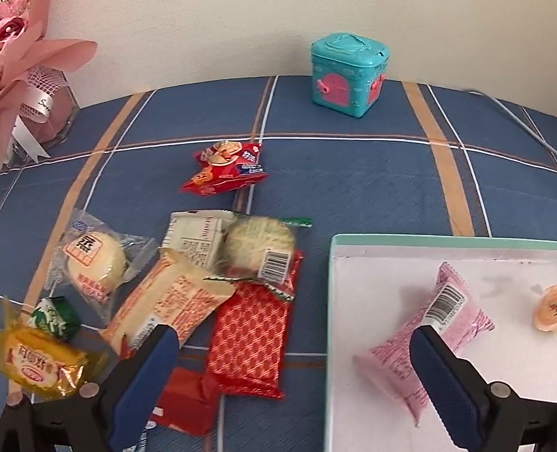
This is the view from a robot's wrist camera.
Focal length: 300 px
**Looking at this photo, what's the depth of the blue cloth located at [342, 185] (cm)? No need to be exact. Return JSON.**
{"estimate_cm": 28}

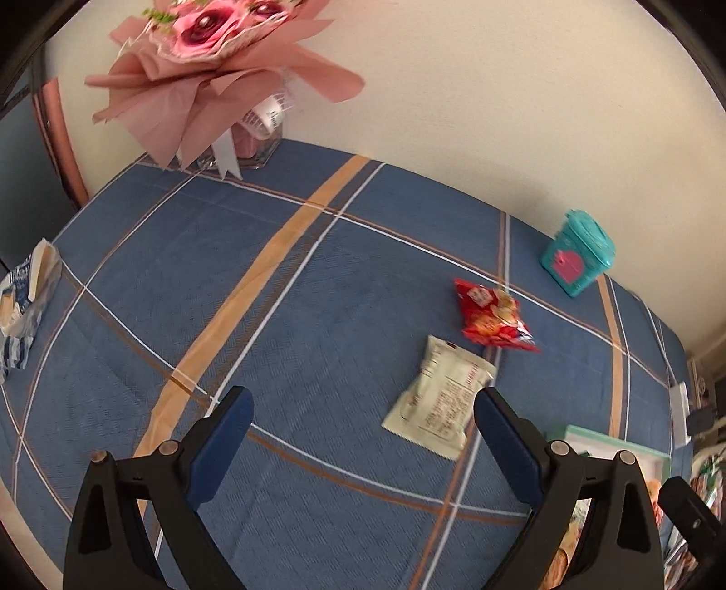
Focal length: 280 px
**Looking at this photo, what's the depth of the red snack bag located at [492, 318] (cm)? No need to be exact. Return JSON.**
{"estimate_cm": 20}

